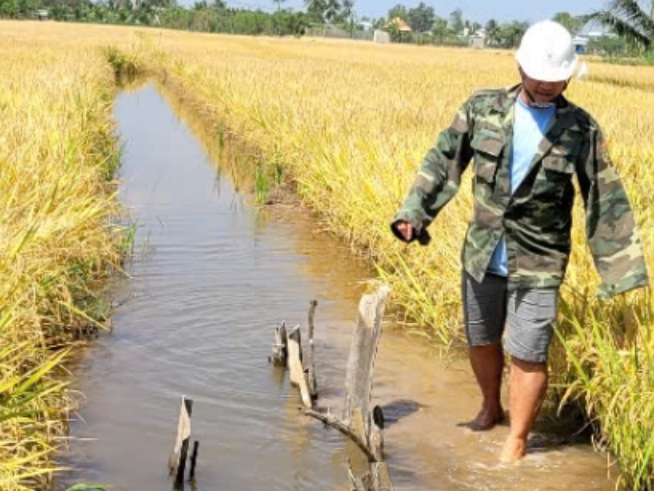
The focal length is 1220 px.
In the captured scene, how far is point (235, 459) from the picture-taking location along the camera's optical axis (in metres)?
4.22

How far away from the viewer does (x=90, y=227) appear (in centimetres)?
672

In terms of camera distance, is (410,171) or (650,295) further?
(410,171)

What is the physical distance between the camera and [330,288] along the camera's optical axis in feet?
23.6

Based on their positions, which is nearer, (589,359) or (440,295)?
(589,359)

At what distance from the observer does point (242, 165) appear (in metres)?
12.9

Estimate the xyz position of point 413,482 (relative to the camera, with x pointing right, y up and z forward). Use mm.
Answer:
(288, -790, 4043)

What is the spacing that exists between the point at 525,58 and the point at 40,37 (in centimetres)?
3540

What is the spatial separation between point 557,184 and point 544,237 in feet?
0.57

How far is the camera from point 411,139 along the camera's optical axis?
31.2 ft

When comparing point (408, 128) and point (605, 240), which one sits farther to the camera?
point (408, 128)

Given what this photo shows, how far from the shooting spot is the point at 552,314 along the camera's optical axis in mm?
3967

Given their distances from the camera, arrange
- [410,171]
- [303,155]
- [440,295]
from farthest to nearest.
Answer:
[303,155]
[410,171]
[440,295]

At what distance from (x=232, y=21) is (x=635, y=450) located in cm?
7373

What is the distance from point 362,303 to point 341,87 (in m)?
13.6

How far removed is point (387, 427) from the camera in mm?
4595

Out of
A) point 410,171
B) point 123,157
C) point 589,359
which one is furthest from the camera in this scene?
point 123,157

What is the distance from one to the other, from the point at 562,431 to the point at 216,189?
6.82 m

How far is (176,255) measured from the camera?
7.91m

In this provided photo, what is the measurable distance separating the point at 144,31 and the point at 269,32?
2051cm

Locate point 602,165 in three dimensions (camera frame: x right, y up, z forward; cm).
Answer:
(90, 26, 401)

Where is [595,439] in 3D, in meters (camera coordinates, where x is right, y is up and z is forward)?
(0.99, -0.71, 4.46)

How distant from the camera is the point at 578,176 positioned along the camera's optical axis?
4.08m
